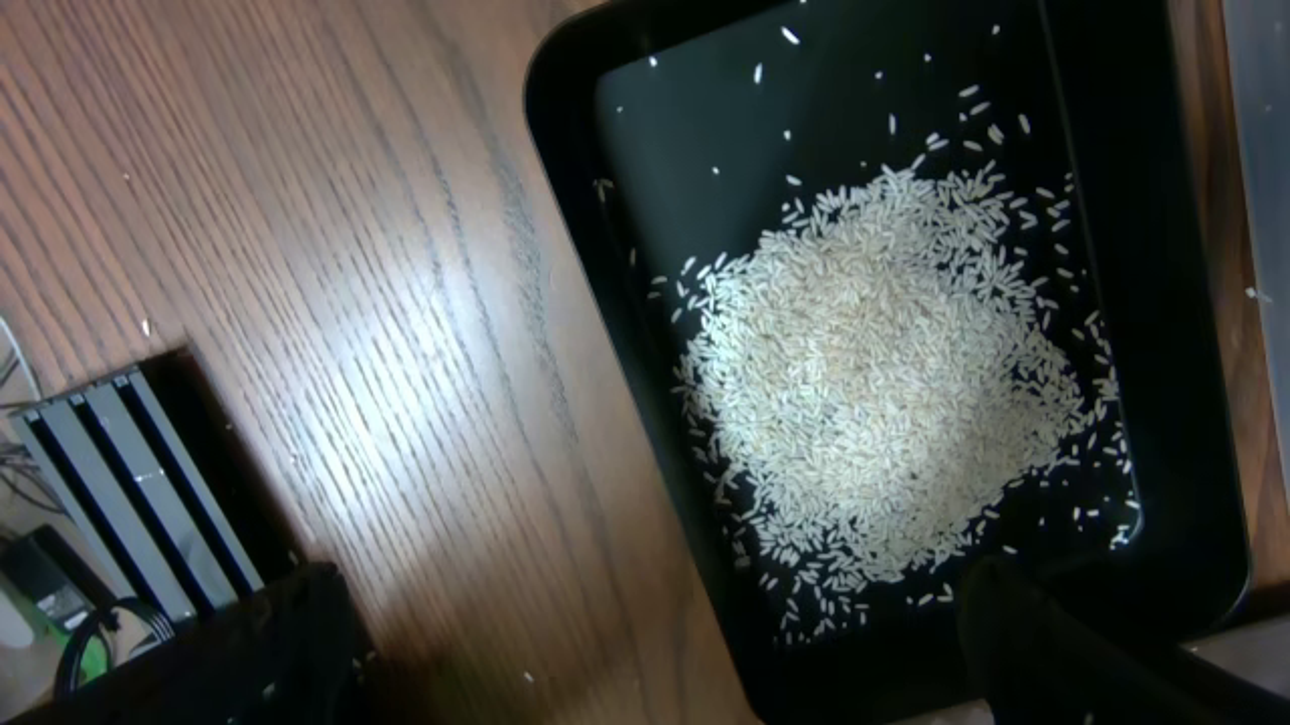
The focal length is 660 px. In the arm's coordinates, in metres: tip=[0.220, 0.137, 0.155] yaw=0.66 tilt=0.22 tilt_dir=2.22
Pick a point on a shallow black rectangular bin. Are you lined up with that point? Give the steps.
Shallow black rectangular bin: at (1073, 63)
Spot straight below the gripper: (646, 353)
Offset right in the picture: about 0.144 m
Offset up in the picture: about 0.104 m
Picture right, in the arm's axes = (cos(yaw), sin(yaw)) = (cos(0.66), sin(0.66)) = (0.790, 0.613)
Picture up, in the arm's axes = (-sin(yaw), cos(yaw)) = (-0.613, 0.790)
Move = offset right * picture right + offset up * picture up = 0.144 * (0.790, 0.613) + 0.104 * (-0.613, 0.790) = (0.050, 0.170) m
New position = tip + move = (0.220, 0.137) + (0.050, 0.170) = (0.270, 0.307) m
Distance to move = sqrt(0.050^2 + 0.170^2) = 0.177 m
Lined up (within 0.02 m)? 0.177 >= 0.02, so no
